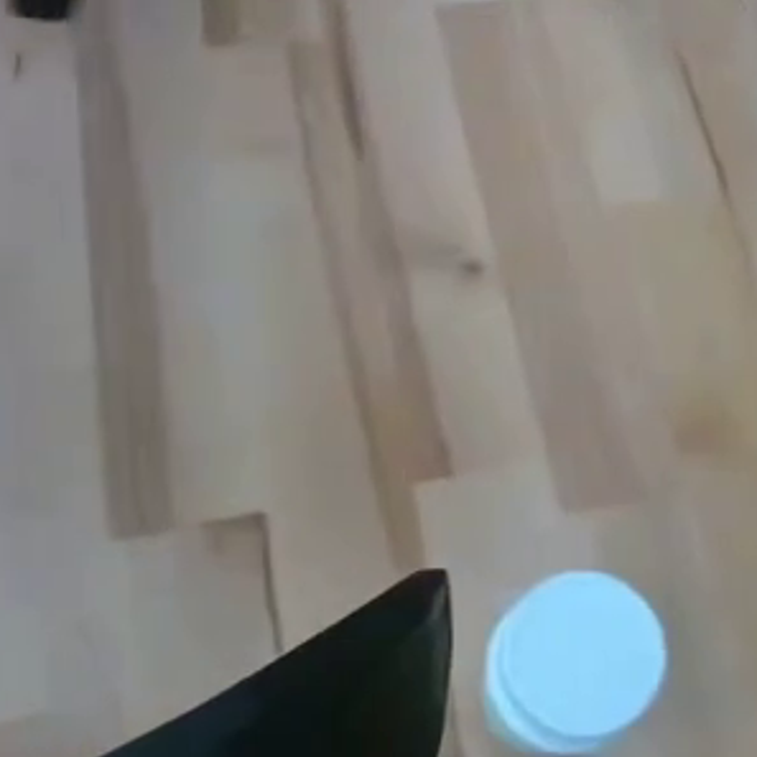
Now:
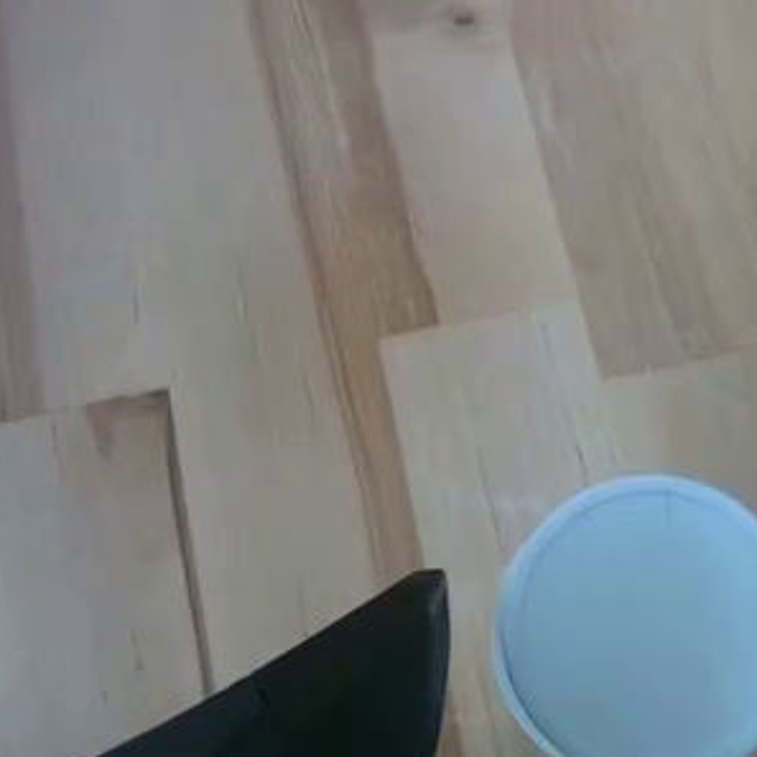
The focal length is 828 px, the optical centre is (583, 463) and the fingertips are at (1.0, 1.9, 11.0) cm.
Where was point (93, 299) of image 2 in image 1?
[211, 448]
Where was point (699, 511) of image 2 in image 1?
[621, 598]
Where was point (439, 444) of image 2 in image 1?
[451, 555]
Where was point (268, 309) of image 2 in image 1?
[335, 459]
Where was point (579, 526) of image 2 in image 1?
[546, 603]
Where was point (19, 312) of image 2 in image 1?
[158, 456]
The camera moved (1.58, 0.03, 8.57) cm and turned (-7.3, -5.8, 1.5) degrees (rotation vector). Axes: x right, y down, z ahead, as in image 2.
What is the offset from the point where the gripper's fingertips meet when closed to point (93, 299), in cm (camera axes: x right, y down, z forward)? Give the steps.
Match in image 1: (211, 448)
Lens distortion: small
Corrected for the turn = (211, 448) rotated by (7.3, 5.8, -1.5) degrees = (303, 353)
Shift in x = 303 - 93 = 210 px
Pixels from centre = 303 - 583 = -280 px
Depth = (focal length * move right - pixels from centre * move ahead) / shift = (828 * 1.58 - (-280) * 8.57) / 210 = (1308.24 - (-2399.6)) / 210 = 3707.84 / 210 = 17.7 cm
Right of the camera: about -10.6 cm
Down from the camera: about -3.6 cm
From the fingertips = (right, down, depth) - fingertips = (-10.6, -3.6, 17.7) - (1.0, 1.9, 11.0) = (-11.6, -5.5, 6.7) cm
Between the fingers? no
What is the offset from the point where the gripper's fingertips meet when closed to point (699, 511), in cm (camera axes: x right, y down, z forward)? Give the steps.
Match in image 1: (621, 598)
Lens distortion: small, but there's too little parallax to triangulate reliably
Depth by eye: about 9.7 cm
Right of the camera = (x - centre x) * depth / focal length = (699 - 583) * 9.7 / 828 = 1.4 cm
Down from the camera = (y - centre y) * depth / focal length = (511 - 463) * 9.7 / 828 = 0.6 cm
From the fingertips = (right, down, depth) - fingertips = (1.4, 0.6, 9.7) - (1.0, 1.9, 11.0) = (0.4, -1.3, -1.3) cm
Between the fingers? maybe
